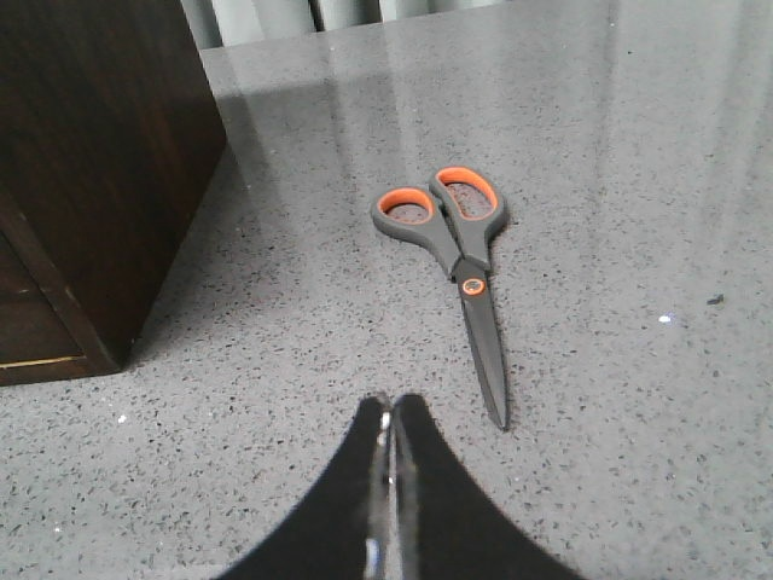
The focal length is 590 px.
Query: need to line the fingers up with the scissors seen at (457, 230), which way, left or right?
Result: right
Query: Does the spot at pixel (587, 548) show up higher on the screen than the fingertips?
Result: no
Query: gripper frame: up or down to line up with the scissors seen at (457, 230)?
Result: down
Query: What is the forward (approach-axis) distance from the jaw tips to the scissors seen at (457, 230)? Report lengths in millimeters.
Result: 229 millimeters
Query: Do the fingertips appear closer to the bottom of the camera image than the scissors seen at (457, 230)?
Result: yes
